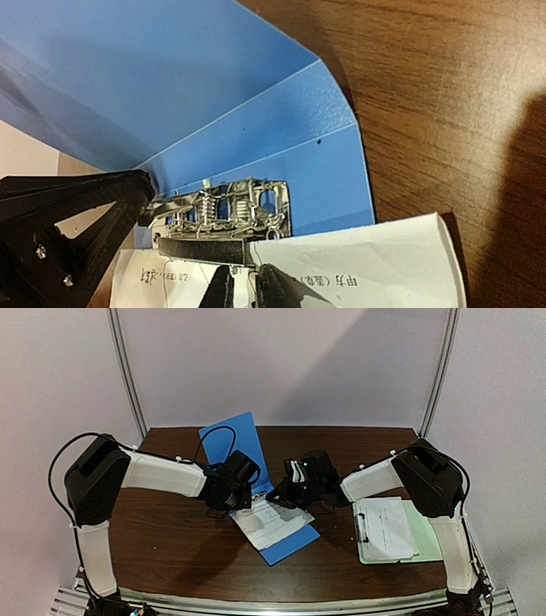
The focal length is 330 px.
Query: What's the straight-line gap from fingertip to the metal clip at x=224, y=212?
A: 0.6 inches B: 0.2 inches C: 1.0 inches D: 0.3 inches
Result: C
